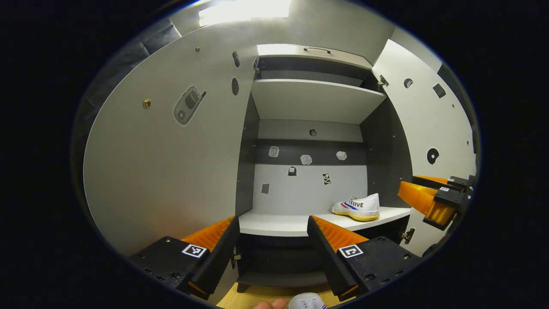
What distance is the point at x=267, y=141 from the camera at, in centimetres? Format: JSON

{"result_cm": 56.9}

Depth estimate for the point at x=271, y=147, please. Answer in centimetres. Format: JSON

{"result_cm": 56.1}

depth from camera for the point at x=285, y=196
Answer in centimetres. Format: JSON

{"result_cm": 50.7}

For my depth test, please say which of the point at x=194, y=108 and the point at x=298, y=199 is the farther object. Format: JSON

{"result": "point at x=298, y=199"}

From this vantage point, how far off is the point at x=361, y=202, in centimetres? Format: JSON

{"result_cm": 25.8}

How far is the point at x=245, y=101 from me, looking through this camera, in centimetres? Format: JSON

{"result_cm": 29.8}

